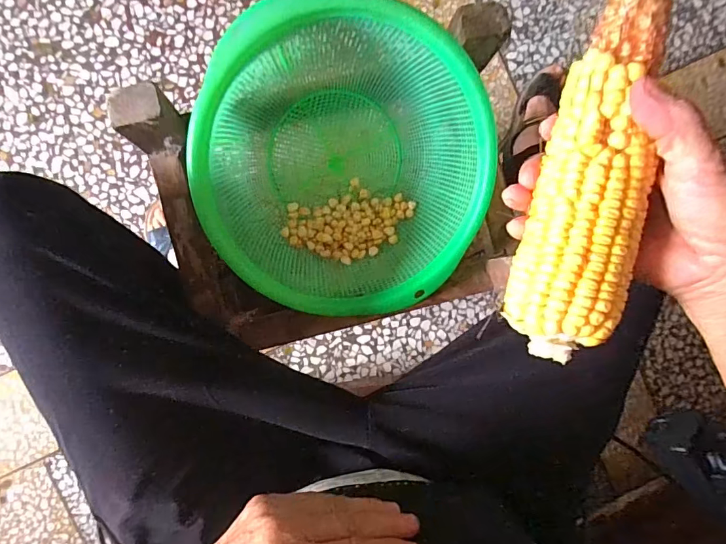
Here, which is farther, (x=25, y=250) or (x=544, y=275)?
(x=25, y=250)

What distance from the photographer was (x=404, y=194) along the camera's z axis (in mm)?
497

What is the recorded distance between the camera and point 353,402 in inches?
15.55

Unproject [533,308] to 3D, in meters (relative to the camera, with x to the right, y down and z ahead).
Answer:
(0.090, 0.020, 0.243)

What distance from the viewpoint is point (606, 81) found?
243 millimetres

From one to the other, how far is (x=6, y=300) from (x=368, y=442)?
0.991 feet

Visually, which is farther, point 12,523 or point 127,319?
point 12,523

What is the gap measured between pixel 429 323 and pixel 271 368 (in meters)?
0.488

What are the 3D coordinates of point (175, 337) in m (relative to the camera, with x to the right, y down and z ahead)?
(-0.151, 0.053, 0.341)

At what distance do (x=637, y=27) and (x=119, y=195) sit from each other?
762 mm

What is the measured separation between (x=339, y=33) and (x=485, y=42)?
0.132 metres

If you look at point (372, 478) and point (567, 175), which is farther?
point (372, 478)

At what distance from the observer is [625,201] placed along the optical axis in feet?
0.774

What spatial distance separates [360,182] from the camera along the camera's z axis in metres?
0.485

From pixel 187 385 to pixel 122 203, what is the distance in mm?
542

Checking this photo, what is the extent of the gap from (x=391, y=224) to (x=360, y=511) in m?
0.301

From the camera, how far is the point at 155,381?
1.064ft

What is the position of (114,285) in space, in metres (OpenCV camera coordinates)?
(-0.191, 0.011, 0.325)

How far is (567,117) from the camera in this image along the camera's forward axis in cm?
25.6

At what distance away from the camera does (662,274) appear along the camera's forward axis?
0.874ft

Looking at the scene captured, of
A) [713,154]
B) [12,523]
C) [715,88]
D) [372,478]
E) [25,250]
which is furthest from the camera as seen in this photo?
[715,88]

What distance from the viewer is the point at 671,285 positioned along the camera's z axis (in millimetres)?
265

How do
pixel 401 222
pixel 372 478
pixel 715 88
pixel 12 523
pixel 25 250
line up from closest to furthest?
pixel 25 250 < pixel 372 478 < pixel 401 222 < pixel 12 523 < pixel 715 88
